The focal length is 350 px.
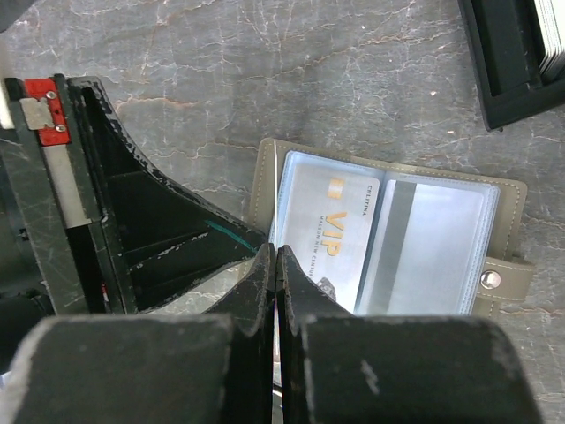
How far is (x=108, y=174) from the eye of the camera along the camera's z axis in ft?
0.450

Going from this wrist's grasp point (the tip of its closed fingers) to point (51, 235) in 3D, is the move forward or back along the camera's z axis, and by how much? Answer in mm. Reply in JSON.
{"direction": "back", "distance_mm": 33}

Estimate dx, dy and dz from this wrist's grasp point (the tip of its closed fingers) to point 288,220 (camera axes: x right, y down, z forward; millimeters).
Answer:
(6, -14, 50)

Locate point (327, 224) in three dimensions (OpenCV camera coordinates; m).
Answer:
(0.027, 0.007, 0.205)

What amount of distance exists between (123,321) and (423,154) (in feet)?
0.689

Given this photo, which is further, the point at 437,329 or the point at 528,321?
the point at 528,321

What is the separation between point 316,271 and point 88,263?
0.406ft

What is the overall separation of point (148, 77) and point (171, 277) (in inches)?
7.55

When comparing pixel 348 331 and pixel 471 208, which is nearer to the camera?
pixel 348 331

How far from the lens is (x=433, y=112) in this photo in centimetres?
20.9

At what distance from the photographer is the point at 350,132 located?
22.7cm

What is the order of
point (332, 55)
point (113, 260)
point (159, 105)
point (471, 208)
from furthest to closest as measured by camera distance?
point (159, 105) → point (332, 55) → point (471, 208) → point (113, 260)

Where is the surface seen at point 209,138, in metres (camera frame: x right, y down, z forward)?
(-0.054, -0.057, 0.264)

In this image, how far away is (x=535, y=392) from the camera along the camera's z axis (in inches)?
7.64

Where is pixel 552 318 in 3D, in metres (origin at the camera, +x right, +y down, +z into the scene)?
(0.151, 0.058, 0.190)

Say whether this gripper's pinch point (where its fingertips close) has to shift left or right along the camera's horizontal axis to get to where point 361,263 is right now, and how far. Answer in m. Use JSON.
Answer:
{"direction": "right", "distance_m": 0.051}

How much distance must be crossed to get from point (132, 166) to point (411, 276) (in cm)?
15.7

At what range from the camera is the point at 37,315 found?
297 millimetres

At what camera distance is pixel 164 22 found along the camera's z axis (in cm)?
27.6

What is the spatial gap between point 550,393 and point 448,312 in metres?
0.078

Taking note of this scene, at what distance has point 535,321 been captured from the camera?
0.633 feet

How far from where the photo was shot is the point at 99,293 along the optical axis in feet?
0.451

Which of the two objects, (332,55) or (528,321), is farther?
(332,55)

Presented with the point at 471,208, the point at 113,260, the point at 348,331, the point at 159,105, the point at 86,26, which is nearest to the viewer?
the point at 348,331

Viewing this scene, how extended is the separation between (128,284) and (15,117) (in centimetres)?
7.3

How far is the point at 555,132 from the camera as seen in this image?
0.188 m

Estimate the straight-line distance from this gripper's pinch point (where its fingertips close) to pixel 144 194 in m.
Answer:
0.063
